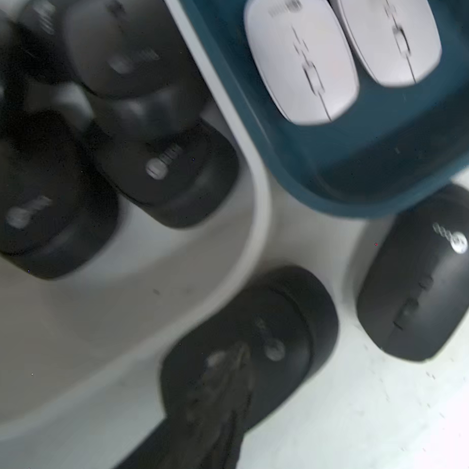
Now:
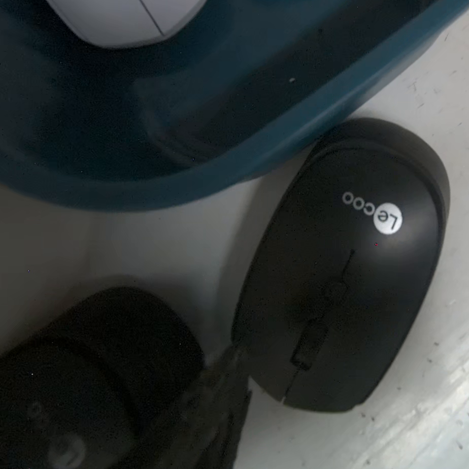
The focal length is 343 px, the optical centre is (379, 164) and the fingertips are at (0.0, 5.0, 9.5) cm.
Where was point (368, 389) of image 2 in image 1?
[433, 351]
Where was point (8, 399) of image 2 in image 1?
[245, 314]
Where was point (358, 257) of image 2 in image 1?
[440, 264]
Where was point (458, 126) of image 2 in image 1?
out of view
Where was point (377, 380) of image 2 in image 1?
[439, 348]
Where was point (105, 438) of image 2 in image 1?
[295, 346]
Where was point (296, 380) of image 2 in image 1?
[393, 336]
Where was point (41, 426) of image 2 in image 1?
[262, 332]
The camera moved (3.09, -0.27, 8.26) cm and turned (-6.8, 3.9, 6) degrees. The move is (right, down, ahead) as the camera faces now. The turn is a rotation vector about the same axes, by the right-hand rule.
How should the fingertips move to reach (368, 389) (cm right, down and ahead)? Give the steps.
Match in image 1: (433, 351)
Lens distortion: small
Corrected for the turn = (433, 351) rotated by (6.8, -3.9, -6) degrees = (423, 295)
Parallax in y = 295 - 389 = -94 px
Pixels from centre = 295 - 164 = 131 px
Depth = (focal length * move down - pixels from centre * move ahead) / parallax = (343 * (-0.27) - 131 * 8.26) / (-94) = (-92.61 - 1082.06) / (-94) = -1174.67 / (-94) = 12.5 cm
Right of the camera ≈ -0.4 cm
Down from the camera ≈ 7.7 cm
Offset = (right, down, depth) - fingertips = (-0.4, 7.7, 12.5) - (0.0, 5.0, 9.5) = (-0.4, 2.7, 3.0) cm
Would the fingertips close on that exact spot? no
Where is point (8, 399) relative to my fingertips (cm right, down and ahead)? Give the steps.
Match in image 1: (245, 314)
Lens distortion: small
Corrected for the turn = (245, 314) rotated by (6.8, -3.9, -6) degrees = (238, 285)
Parallax in x = 238 - 8 = 230 px
Pixels from centre = 238 - 379 = -141 px
Depth = (focal length * move right - pixels from centre * move ahead) / parallax = (343 * 3.09 - (-141) * 8.26) / 230 = (1059.87 - (-1164.66)) / 230 = 2224.53 / 230 = 9.7 cm
Right of the camera ≈ -10.6 cm
Down from the camera ≈ 6.2 cm
Offset = (right, down, depth) - fingertips = (-10.6, 6.2, 9.7) - (0.0, 5.0, 9.5) = (-10.6, 1.2, 0.2) cm
Would the fingertips close on that exact spot? no
